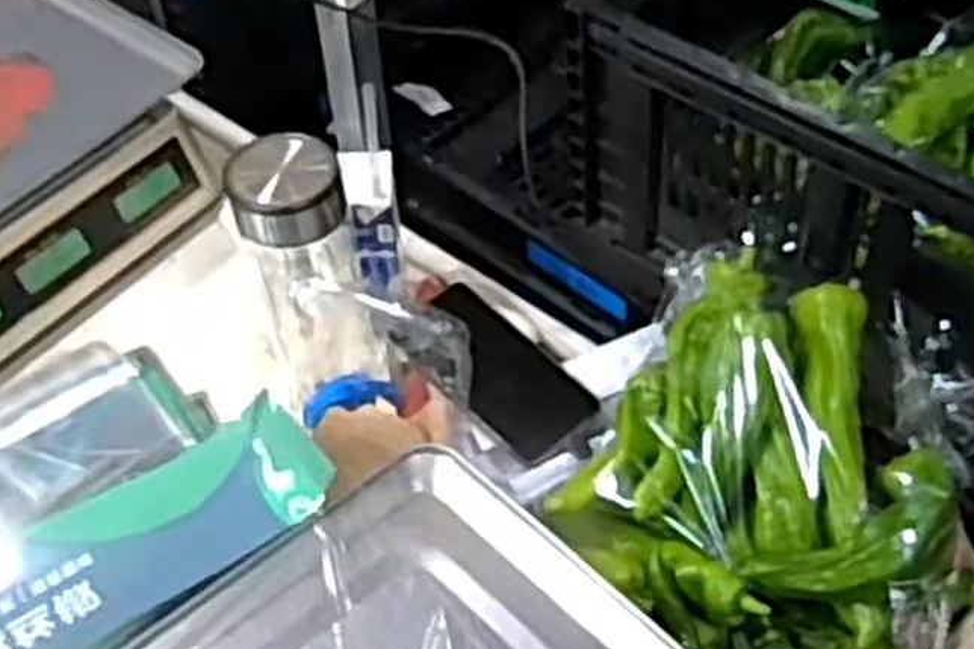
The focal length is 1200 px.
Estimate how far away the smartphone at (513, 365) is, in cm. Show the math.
Opposite edges: (431, 300), (573, 441)
Physical size across the line of sight ≈ 13.4 cm
Apparent size = √((573 - 431)² + (441 - 300)²) = 200 px
Depth = focal length × physical size / apparent size = 1200 × 13.4 / 200 = 80.4 cm
